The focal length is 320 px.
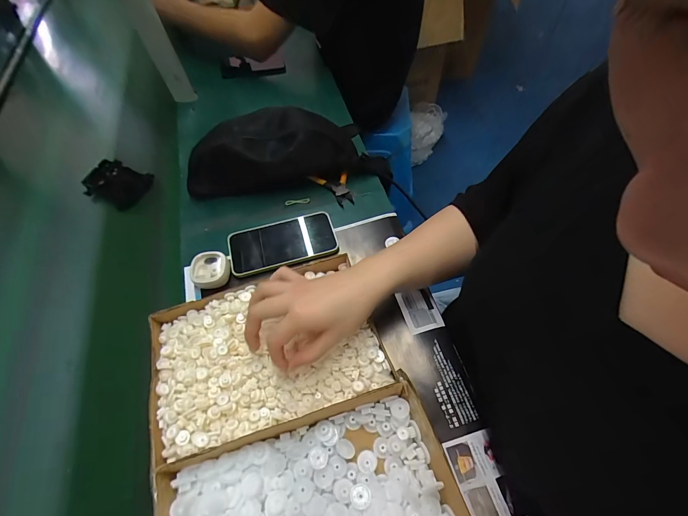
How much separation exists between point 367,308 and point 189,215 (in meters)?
0.36

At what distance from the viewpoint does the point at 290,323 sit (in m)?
0.32

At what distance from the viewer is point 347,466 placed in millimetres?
339

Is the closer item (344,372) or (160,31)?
(344,372)

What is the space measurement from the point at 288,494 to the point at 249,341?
0.511 feet

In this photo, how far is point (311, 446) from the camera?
339 millimetres

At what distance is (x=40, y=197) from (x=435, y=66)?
1.38m

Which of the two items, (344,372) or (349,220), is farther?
(349,220)

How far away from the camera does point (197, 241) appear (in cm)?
49.7

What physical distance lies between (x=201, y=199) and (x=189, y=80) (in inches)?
10.39

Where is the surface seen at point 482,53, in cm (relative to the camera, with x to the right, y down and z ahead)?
(61.7, -91.4, 142.2)

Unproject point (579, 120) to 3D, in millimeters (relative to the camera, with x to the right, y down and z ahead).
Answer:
(179, -105, 243)

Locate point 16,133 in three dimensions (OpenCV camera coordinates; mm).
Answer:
(-910, -345, 887)

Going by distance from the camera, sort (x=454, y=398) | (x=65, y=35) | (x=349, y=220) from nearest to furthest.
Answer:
(x=454, y=398) < (x=349, y=220) < (x=65, y=35)

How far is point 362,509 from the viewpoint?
315 millimetres

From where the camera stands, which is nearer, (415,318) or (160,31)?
(415,318)

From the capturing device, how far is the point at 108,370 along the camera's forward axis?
2.017 ft

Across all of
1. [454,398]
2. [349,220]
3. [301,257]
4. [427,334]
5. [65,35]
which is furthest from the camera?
[65,35]

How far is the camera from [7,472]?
54.0 centimetres

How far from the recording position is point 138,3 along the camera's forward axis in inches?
19.67

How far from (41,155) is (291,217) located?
3.109 ft

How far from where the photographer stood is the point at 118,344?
63.0 centimetres

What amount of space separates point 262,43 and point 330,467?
0.82 meters
